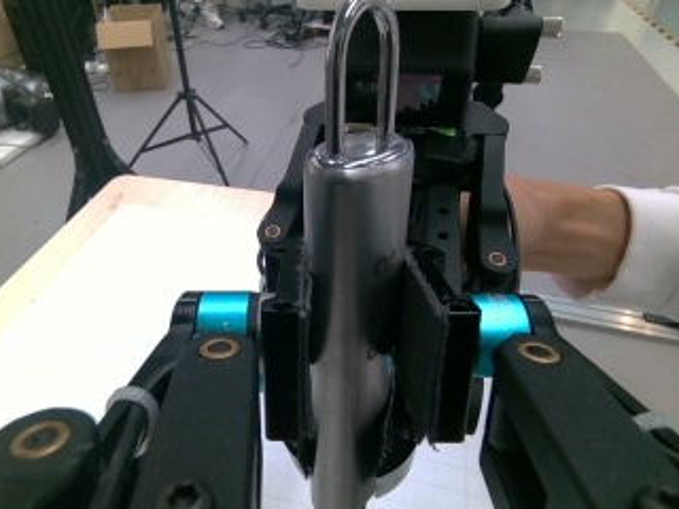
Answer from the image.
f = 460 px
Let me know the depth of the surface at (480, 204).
153 millimeters.

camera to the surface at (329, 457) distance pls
115 millimeters.

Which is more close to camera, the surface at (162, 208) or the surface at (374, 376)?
The surface at (374, 376).

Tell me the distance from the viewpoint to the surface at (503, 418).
74 millimeters.

